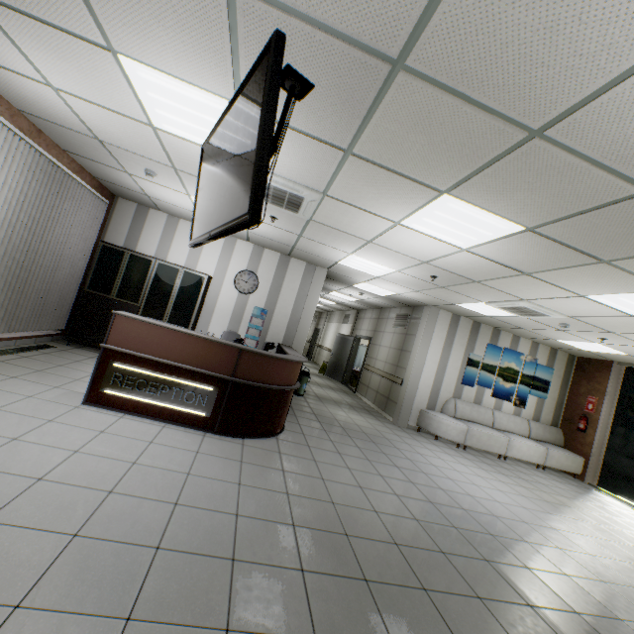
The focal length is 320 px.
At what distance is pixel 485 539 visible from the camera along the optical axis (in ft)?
11.7

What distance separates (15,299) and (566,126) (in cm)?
692

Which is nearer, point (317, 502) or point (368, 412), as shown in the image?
point (317, 502)

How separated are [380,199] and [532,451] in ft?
26.6

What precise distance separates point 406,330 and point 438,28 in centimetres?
826

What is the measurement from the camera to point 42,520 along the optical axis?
2018 millimetres

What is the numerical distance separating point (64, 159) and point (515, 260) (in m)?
7.00

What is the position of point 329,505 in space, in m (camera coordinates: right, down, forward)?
(0.13, 1.94, 3.26)

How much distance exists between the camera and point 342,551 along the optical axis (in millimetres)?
2604

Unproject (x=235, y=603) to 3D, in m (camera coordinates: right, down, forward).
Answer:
(-0.48, 1.67, 1.85)

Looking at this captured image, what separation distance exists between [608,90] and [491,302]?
512 cm

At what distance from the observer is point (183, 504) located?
8.48 feet

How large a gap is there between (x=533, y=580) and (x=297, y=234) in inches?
213

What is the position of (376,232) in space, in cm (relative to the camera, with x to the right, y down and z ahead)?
(86, -121, 452)

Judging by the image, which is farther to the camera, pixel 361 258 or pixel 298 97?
pixel 361 258

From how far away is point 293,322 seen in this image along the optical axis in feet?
25.5

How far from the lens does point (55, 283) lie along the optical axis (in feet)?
18.7

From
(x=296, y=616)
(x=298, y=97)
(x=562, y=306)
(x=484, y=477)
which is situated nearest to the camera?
(x=296, y=616)

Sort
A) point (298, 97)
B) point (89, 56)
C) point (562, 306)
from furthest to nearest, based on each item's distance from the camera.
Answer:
point (562, 306)
point (89, 56)
point (298, 97)

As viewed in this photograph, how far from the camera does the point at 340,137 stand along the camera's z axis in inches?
105

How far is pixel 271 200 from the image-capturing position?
4375mm

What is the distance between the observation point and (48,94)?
345cm

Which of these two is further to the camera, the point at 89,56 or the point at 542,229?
the point at 542,229
